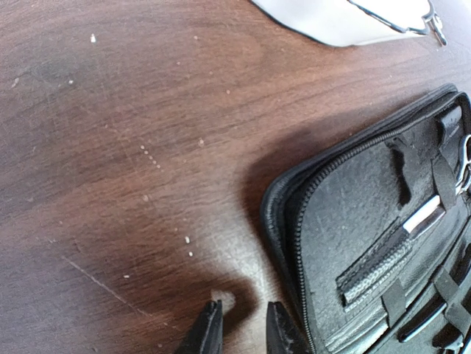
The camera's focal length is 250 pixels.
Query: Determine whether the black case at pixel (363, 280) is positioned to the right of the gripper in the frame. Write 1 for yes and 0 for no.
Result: 1
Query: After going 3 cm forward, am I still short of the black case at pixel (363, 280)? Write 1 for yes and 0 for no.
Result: 0
